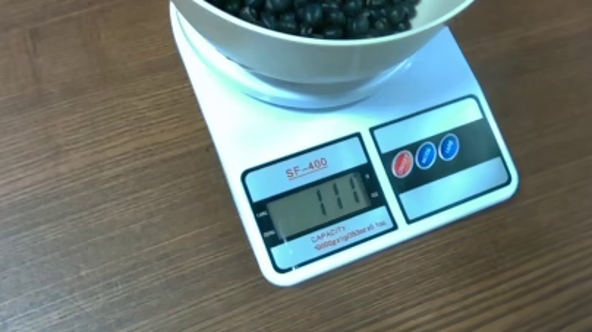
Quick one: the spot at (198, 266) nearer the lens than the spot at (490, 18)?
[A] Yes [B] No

[A] Yes

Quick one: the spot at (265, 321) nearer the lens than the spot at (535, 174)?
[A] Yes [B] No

[A] Yes

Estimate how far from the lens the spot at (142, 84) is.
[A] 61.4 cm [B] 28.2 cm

[B] 28.2 cm

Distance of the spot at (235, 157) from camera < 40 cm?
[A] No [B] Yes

[B] Yes

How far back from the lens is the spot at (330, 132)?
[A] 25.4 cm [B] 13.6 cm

[A] 25.4 cm

